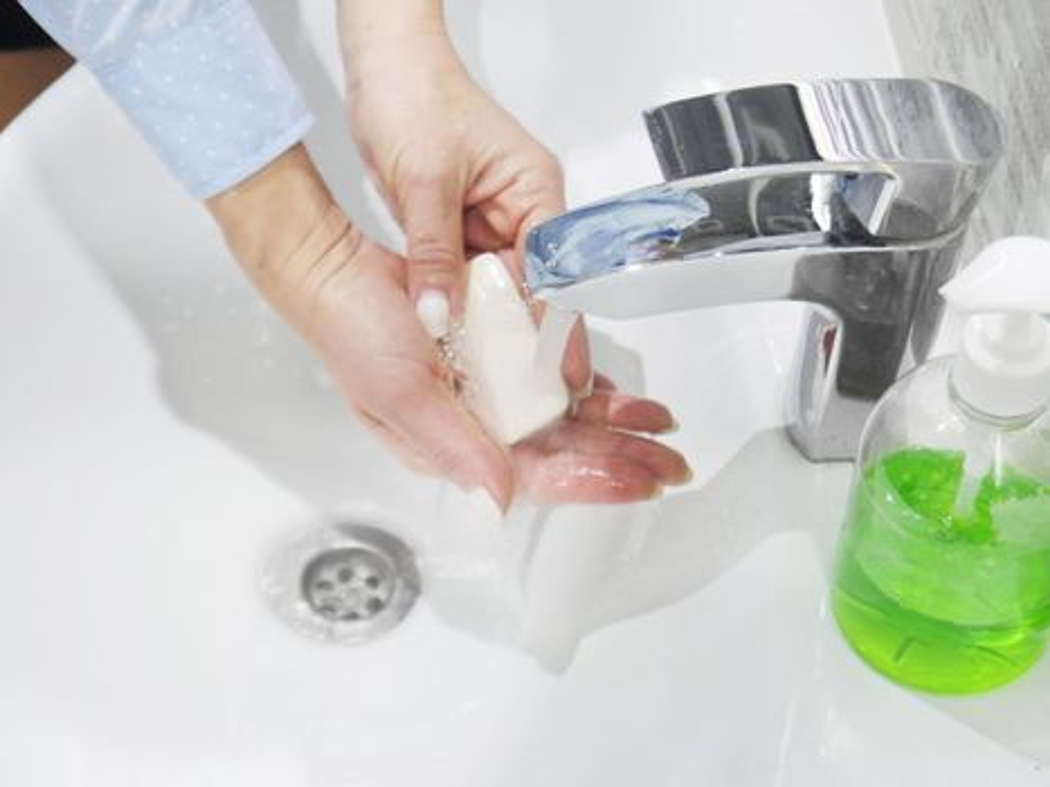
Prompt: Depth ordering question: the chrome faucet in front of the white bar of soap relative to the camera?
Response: yep

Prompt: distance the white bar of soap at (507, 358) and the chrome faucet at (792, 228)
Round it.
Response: 0.17 meters

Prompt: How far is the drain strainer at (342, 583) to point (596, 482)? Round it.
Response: 0.14 meters

